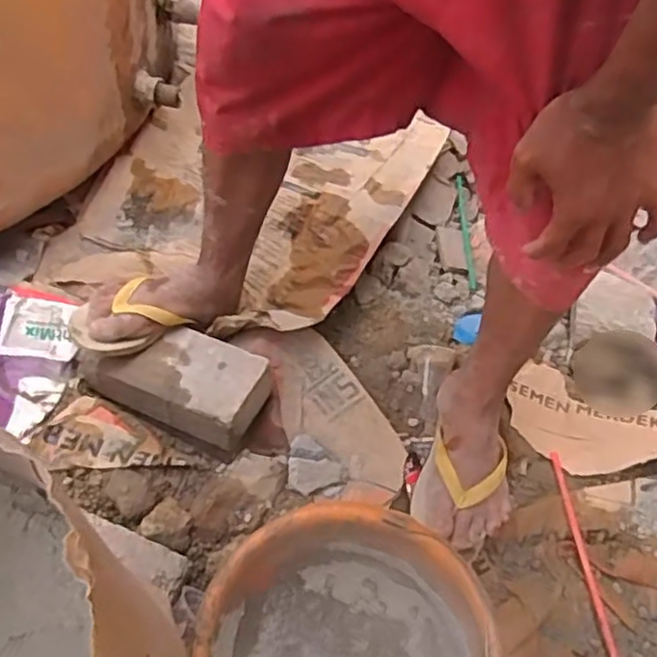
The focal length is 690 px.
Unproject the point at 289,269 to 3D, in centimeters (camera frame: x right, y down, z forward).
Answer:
(-5.6, -8.5, 98.6)

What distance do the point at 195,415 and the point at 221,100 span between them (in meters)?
0.348

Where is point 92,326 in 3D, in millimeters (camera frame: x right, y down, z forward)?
(-276, -3, 805)

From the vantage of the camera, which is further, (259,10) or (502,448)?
(502,448)

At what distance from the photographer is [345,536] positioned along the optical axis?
0.627 metres

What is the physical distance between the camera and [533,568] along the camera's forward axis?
2.590 ft

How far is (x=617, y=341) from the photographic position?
0.962 metres

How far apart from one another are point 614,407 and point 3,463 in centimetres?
74.1

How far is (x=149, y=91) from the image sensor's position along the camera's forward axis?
3.316 feet

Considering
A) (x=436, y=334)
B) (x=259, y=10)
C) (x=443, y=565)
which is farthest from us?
(x=436, y=334)

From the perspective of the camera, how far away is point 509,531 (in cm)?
80.4

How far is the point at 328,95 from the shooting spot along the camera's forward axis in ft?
2.081

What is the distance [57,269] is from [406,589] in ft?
2.122

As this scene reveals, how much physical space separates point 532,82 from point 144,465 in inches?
23.15

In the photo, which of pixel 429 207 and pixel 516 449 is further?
pixel 429 207

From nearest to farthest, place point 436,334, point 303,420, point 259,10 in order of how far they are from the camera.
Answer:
point 259,10
point 303,420
point 436,334

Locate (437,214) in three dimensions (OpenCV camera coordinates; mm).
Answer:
(181, -189, 1136)

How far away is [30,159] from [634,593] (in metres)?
0.868

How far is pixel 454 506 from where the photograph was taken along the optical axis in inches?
30.62

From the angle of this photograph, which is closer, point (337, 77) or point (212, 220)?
point (337, 77)

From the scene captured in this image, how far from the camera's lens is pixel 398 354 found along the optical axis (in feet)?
3.101

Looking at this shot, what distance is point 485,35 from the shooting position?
487mm

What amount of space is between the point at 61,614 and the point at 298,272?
0.630 m
